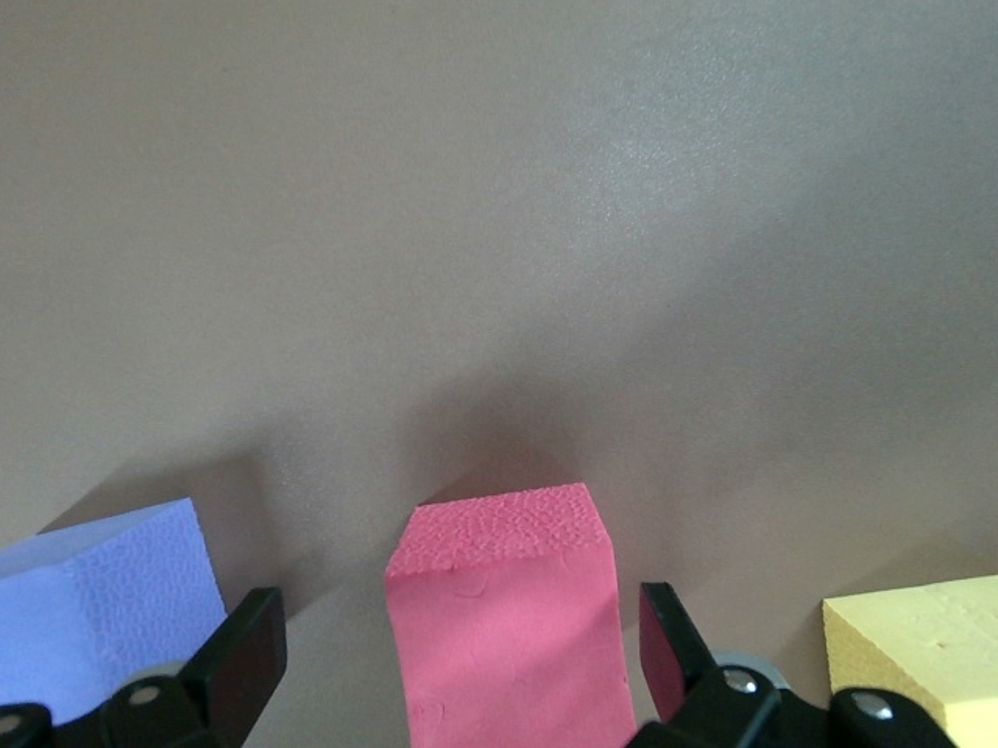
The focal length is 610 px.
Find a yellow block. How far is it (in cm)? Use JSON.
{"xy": [923, 642], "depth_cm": 18.0}
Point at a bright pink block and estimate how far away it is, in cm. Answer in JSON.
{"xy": [501, 583], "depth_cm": 15.1}
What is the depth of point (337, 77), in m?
0.20
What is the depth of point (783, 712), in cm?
10.0
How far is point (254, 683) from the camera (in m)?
0.13
